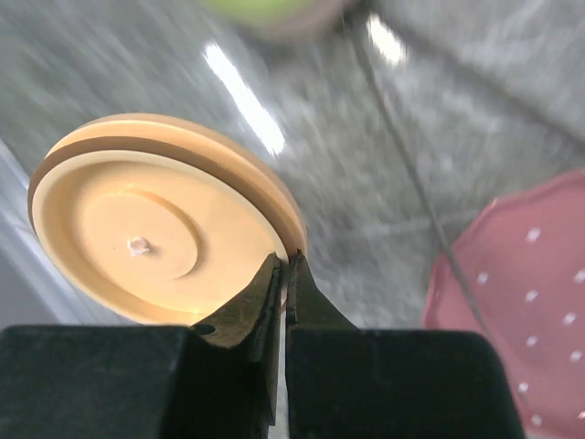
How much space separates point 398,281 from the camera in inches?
11.07

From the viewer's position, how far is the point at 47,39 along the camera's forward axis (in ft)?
1.012

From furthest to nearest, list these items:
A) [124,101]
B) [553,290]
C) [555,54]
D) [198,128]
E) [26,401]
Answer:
[124,101] → [553,290] → [555,54] → [198,128] → [26,401]

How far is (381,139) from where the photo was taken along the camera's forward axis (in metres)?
0.258

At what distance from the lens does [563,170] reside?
0.764ft

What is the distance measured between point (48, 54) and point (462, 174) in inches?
14.08

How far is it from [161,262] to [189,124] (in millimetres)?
64

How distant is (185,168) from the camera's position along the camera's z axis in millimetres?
117

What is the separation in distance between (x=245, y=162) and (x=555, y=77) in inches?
8.44

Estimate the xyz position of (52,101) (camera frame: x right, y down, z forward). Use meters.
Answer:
(-0.225, -0.106, 0.324)

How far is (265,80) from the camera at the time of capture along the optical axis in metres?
0.268

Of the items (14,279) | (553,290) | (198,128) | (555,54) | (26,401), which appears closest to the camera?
(26,401)

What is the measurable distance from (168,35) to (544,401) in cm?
40.0

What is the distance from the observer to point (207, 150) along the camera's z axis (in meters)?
0.118

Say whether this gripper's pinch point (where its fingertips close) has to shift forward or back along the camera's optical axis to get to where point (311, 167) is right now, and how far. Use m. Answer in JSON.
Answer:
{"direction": "forward", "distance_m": 0.127}

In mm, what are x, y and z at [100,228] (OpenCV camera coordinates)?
(-82, 4, 146)

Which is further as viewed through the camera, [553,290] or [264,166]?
[553,290]

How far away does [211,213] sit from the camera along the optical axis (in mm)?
134

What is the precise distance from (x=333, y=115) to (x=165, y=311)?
174mm

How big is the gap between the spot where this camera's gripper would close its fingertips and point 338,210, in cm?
13.7

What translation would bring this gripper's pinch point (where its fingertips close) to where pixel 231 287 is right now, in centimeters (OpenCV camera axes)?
(-2.4, 1.2, 0.9)

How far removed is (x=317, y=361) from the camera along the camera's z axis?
0.032 meters

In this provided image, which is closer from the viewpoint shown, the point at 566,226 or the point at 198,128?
the point at 198,128

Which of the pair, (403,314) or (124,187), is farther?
(403,314)

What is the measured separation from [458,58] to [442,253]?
0.130 meters

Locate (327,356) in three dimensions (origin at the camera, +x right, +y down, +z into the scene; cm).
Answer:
(0.3, 1.2, 3.2)

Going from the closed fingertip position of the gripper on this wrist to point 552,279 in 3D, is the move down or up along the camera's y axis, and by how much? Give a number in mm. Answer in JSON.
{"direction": "down", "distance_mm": 24}
